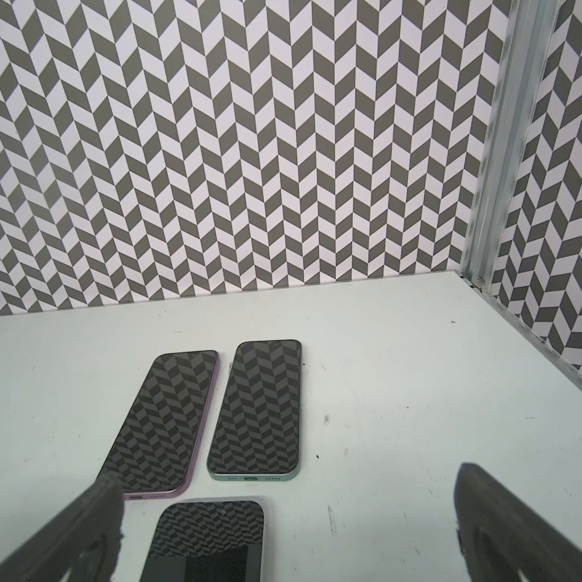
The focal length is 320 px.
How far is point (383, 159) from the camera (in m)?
0.421
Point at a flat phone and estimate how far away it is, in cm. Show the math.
Pixel: (206, 540)
Opposite edges: (152, 541), (263, 541)
Apparent size = 263 − 152 = 111 px
Actual size ≈ 7.2 cm
Distance = focal length × actual size / apparent size = 320 × 7.2 / 111 = 20.8 cm
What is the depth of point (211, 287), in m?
0.500
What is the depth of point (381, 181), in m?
0.433
